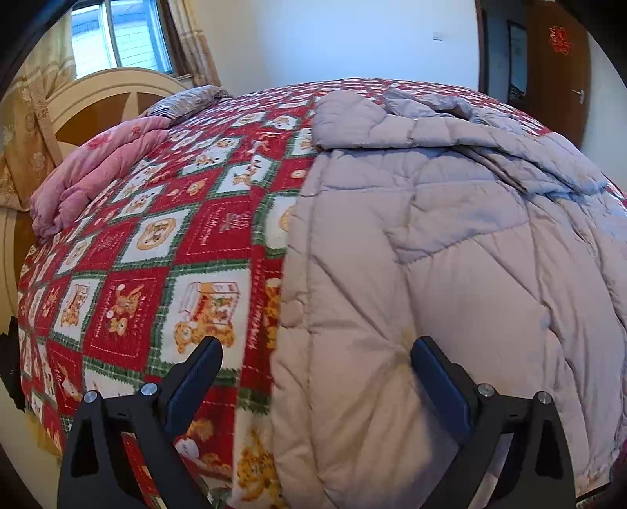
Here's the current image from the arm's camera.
If you stretched a string from the spot at pixel (122, 338) straight to the spot at pixel (118, 347), how long would it be? (Unit: centimetres) A rough figure will do.

1 centimetre.

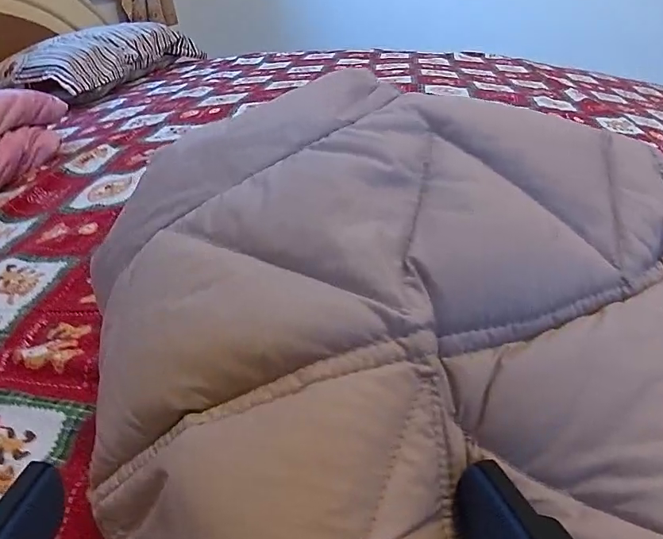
If you stretched a string from the spot at pixel (491, 292) straight to the spot at pixel (540, 523), how long would it be?
a: 4 centimetres
b: 6 centimetres

b

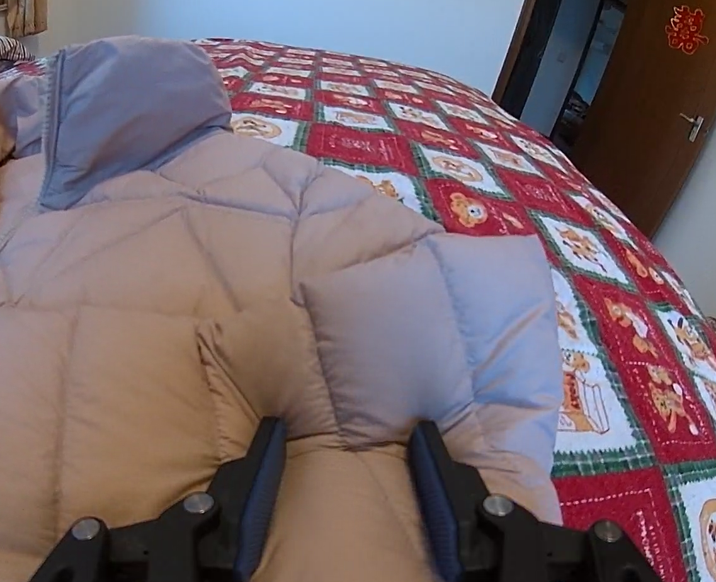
If you stretched a string from the spot at pixel (170, 262) straight to the spot at pixel (620, 558), how long would it be?
a: 11 centimetres
b: 17 centimetres

b

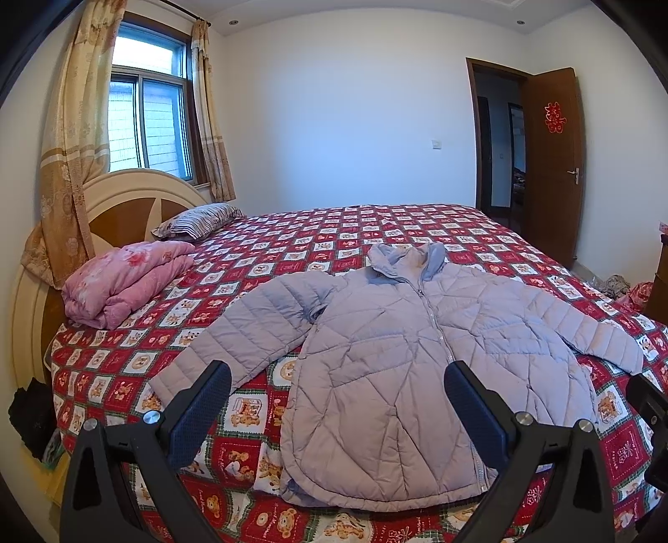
If you stretched a string from the spot at pixel (332, 146) straight to the spot at pixel (138, 378), how long would it be?
a: 235 centimetres
b: 67 centimetres
c: 102 centimetres
d: 155 centimetres

a

